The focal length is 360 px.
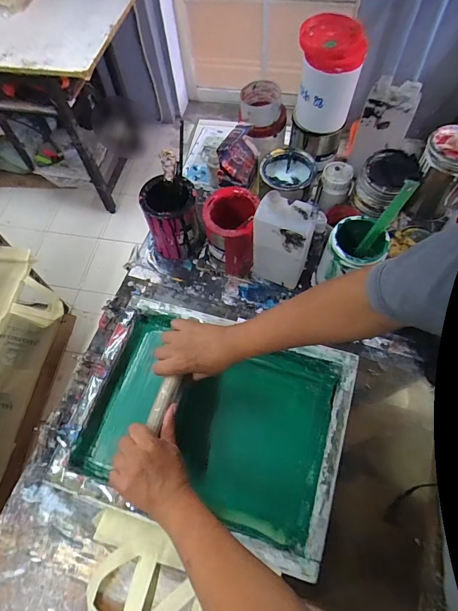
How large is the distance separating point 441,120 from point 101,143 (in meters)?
1.948

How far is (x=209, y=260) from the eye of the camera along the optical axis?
0.778 m

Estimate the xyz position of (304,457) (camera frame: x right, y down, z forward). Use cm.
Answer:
(13.1, 26.1, 62.0)

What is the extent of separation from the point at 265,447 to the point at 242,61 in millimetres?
2281

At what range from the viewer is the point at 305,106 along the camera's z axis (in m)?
0.683

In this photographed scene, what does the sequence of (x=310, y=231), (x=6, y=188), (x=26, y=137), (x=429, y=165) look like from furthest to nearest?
(x=6, y=188), (x=26, y=137), (x=429, y=165), (x=310, y=231)

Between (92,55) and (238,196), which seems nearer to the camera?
(238,196)

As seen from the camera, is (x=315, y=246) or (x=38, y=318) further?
(x=38, y=318)

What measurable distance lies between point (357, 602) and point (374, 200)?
822mm

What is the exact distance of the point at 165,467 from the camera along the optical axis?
50.0cm

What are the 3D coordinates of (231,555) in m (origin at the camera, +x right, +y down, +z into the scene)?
(0.003, 0.279, 0.402)

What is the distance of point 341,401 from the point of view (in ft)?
2.050

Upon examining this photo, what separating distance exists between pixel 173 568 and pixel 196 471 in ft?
0.461

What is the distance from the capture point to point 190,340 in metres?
0.556

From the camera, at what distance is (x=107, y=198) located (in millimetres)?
1833

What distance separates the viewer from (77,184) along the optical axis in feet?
5.700

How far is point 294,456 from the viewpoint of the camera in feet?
2.040

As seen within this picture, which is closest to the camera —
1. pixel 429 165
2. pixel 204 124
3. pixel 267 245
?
pixel 267 245

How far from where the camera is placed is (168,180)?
0.710 metres

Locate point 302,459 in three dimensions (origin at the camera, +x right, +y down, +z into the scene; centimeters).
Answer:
(12.7, 26.4, 61.8)

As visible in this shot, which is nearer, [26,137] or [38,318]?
[38,318]

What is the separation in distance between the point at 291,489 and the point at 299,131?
0.676 metres

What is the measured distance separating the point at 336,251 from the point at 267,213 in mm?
144
